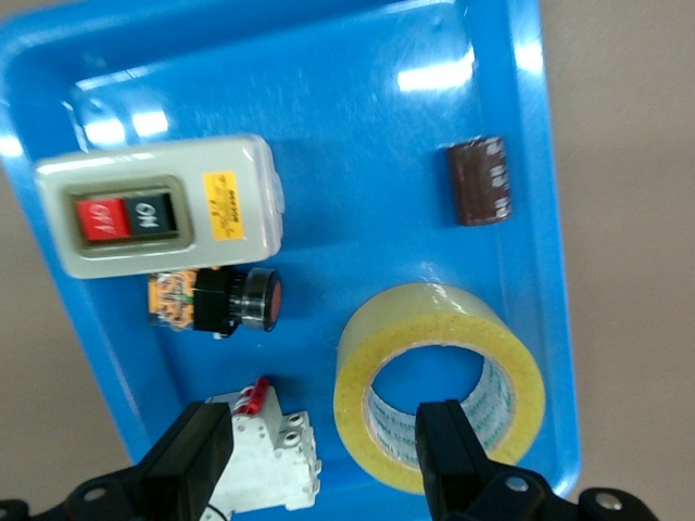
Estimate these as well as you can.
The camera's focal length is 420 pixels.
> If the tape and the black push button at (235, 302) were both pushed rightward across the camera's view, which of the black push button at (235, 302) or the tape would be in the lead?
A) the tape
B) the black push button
A
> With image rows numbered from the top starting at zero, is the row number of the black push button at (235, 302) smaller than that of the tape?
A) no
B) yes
B
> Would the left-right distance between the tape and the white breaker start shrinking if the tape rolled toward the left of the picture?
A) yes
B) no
A
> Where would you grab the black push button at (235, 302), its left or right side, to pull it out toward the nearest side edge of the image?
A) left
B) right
A
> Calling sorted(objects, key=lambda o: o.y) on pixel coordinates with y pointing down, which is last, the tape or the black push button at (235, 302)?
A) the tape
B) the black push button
A
